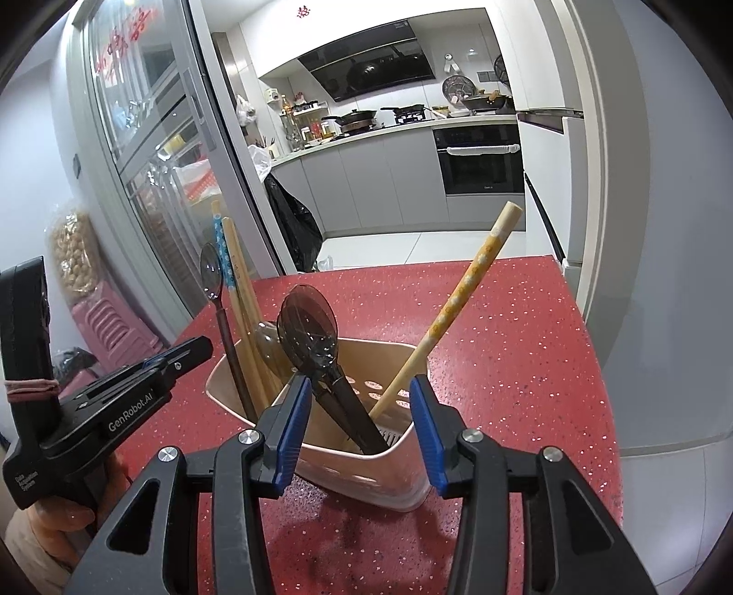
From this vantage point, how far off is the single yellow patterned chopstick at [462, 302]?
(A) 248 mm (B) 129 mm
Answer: B
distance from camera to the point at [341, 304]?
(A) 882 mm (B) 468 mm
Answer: B
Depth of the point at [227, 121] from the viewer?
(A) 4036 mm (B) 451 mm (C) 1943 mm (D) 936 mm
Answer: B
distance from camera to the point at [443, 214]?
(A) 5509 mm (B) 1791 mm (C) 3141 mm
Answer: B
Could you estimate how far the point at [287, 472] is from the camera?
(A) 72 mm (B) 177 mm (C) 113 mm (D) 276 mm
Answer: A
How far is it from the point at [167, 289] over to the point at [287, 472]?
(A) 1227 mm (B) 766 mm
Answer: A
